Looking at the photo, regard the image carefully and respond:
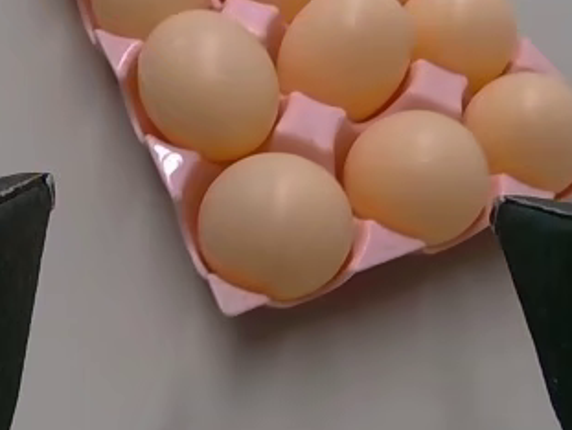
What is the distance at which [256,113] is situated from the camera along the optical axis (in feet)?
0.66

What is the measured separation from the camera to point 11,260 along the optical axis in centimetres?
8.1

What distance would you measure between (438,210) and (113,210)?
97mm

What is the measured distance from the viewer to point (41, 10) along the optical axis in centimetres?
27.3

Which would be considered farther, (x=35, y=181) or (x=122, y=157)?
(x=122, y=157)

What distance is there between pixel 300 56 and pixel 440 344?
0.307 feet

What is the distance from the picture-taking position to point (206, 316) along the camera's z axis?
20.3cm

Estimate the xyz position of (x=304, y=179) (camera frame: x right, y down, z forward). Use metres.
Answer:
(0.005, -0.009, 0.187)

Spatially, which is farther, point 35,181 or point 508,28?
point 508,28

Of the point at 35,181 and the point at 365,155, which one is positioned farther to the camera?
the point at 365,155

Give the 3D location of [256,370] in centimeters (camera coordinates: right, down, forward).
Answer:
(-0.8, 4.1, 19.5)

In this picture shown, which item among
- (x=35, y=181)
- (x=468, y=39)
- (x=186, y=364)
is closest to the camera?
(x=35, y=181)

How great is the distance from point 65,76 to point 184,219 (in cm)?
9.6

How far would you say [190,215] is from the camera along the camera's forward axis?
0.19m

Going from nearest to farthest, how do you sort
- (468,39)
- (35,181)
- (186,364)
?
1. (35,181)
2. (186,364)
3. (468,39)

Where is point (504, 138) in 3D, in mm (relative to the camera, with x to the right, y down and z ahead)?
(63, -22, 214)

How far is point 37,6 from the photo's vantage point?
27.5cm

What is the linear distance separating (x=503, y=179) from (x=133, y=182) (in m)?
0.11

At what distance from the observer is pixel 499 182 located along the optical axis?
0.700ft

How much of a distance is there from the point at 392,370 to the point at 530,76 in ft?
0.32

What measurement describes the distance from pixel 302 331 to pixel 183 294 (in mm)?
35

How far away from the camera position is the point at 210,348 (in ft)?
0.65

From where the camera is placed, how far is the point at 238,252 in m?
0.18
